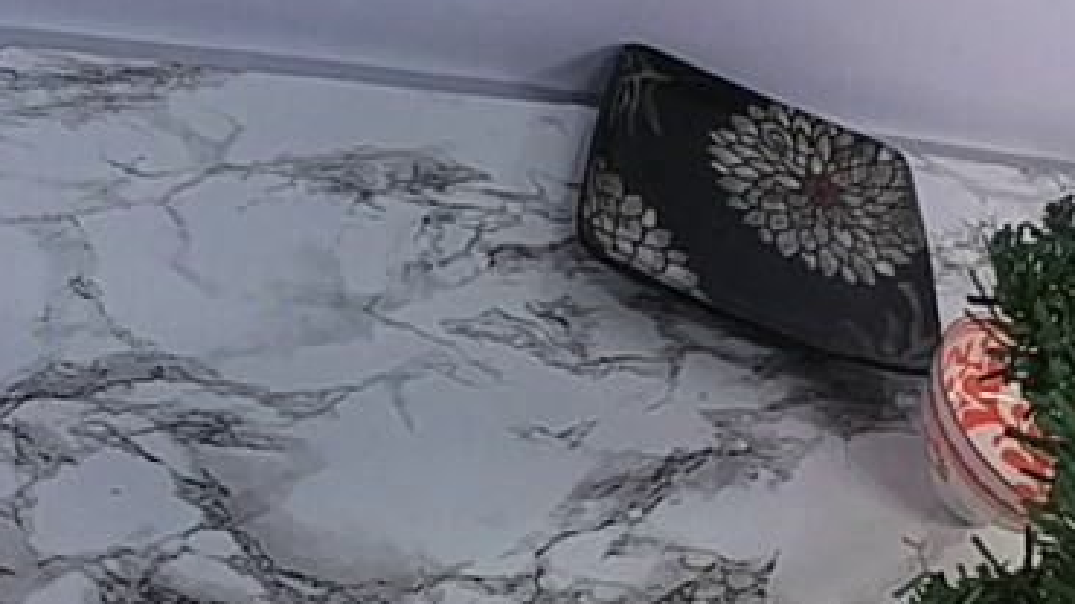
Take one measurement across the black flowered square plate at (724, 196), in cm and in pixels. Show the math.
Real size: about 19.4 cm
Edges: (595, 143), (931, 280)
Size in pixels = sqrt((931 - 595)^2 + (280 - 143)^2) = 363 px
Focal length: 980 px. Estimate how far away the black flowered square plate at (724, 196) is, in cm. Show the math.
Distance from the camera = focal length * real size / size in pixels = 980 * 19.4 / 363 = 52.4 cm
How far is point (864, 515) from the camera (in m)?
0.39
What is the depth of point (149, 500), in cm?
29.1
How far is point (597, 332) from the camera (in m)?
0.42
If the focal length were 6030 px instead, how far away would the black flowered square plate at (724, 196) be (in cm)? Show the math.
Distance from the camera = focal length * real size / size in pixels = 6030 * 19.4 / 363 = 322.3 cm
